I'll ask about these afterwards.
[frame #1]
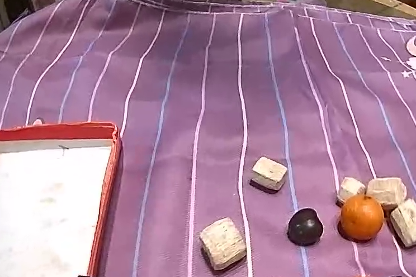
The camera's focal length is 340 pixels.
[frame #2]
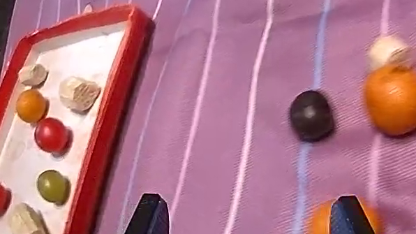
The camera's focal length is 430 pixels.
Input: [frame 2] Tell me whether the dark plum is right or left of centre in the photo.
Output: right
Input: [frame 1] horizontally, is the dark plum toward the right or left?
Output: right
